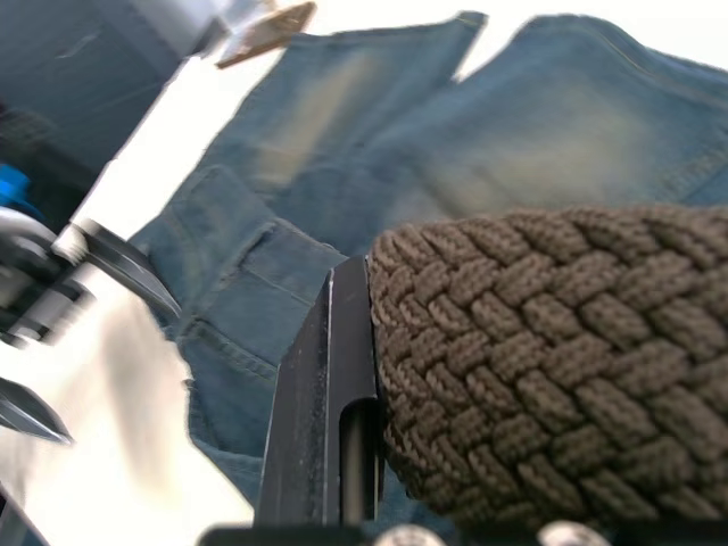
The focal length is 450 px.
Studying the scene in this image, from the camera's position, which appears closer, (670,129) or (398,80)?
(670,129)

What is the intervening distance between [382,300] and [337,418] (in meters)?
0.020

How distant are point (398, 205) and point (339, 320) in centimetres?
24.5

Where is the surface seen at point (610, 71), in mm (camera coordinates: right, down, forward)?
(165, -132, 296)

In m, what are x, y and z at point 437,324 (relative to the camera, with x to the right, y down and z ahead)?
(0.010, 0.008, 0.064)

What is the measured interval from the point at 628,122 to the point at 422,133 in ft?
0.433

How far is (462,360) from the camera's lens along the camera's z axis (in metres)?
0.061

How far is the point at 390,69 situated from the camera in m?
0.410

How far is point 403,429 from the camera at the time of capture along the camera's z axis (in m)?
0.062

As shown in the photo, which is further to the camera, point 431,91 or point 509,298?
point 431,91

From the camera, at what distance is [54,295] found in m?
0.235

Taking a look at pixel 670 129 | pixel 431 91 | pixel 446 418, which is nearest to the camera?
pixel 446 418

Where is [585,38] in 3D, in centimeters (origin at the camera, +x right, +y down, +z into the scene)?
(15.7, -16.4, 31.4)

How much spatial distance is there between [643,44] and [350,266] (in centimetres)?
31.6

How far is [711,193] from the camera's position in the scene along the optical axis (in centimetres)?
23.3

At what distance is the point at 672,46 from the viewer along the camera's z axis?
284 mm

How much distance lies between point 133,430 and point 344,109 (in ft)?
1.045

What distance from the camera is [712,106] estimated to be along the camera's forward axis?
0.254 meters

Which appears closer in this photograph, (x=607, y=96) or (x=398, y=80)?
(x=607, y=96)

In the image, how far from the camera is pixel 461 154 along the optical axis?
30.2cm

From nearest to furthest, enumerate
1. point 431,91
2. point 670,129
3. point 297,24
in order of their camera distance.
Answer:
point 670,129 < point 431,91 < point 297,24

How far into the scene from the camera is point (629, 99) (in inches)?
11.07

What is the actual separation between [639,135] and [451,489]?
283 millimetres
